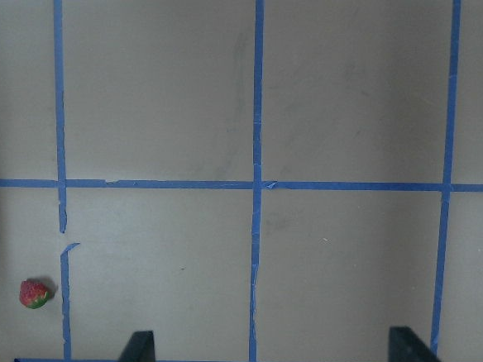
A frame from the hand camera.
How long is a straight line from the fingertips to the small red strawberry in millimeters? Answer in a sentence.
It measures 414 millimetres.
